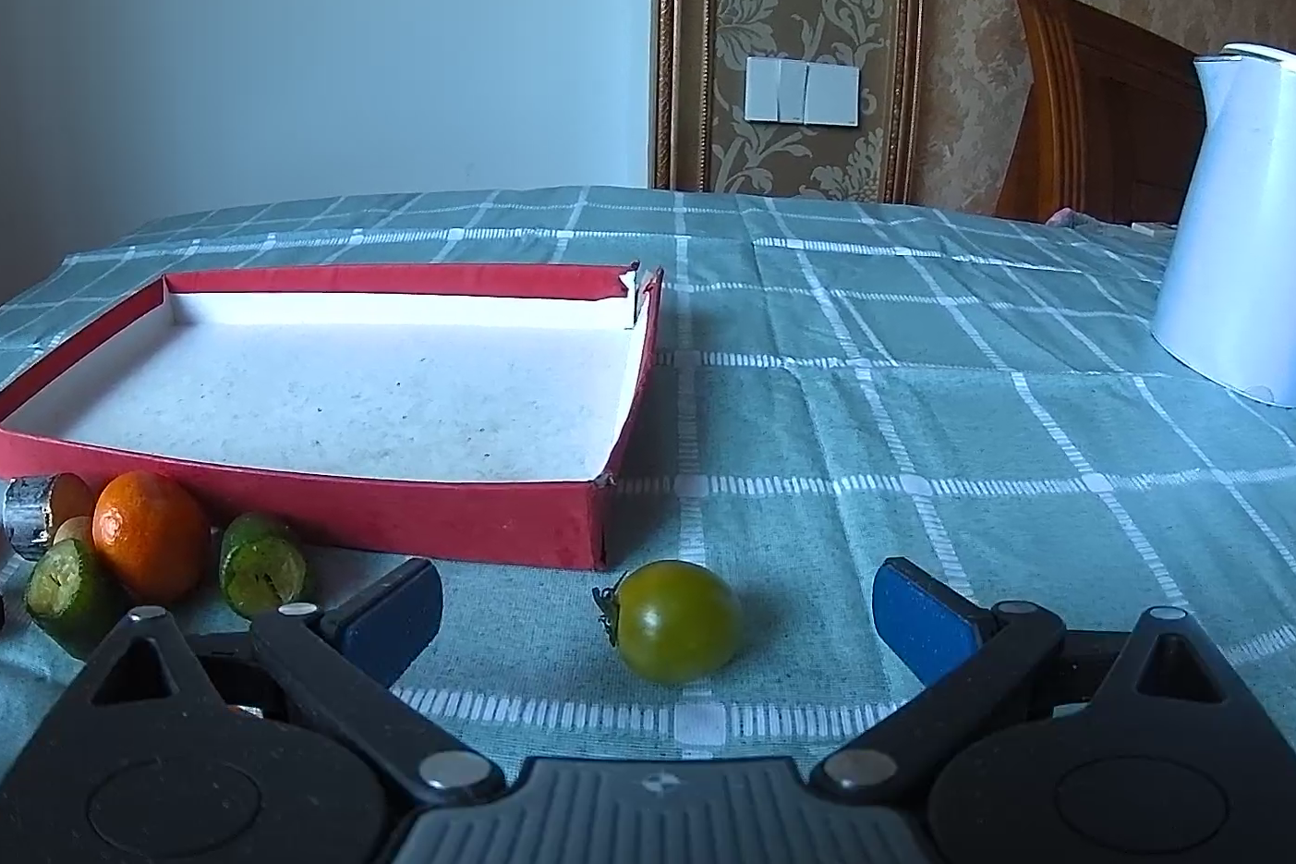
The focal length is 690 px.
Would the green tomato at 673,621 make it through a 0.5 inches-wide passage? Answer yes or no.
No.
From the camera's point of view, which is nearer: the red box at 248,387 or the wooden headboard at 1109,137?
The red box.
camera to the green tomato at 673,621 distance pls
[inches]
Roughly 6.3 inches.
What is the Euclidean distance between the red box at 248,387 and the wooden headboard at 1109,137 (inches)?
Roughly 49.3 inches.
